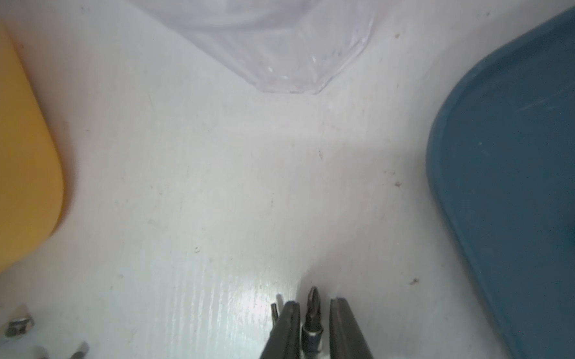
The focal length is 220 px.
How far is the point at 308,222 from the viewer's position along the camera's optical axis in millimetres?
99

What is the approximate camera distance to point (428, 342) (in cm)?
9.0

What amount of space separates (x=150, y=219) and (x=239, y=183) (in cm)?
5.2

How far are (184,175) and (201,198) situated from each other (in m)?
0.014

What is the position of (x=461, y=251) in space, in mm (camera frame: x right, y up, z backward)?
(68, -27, -83)

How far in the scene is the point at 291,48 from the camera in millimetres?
98

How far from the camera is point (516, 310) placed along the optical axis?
8.1 centimetres

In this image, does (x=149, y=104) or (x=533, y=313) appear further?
(x=149, y=104)

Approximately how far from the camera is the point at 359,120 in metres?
0.095

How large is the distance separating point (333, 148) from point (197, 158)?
67mm

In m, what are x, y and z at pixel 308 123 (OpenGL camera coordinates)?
(0.010, 0.024, -0.099)

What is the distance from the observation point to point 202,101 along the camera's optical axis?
0.109m

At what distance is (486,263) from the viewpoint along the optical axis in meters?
0.083

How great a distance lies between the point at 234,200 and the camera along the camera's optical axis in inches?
4.18

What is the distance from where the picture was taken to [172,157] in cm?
11.2

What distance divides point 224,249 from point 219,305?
26 mm

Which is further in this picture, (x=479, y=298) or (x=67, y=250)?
(x=67, y=250)

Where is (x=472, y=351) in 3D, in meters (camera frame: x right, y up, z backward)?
(0.076, -0.066, -0.087)

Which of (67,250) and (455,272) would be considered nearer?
(455,272)

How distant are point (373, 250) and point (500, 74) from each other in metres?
0.081

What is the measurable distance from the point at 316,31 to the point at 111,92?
0.110 metres
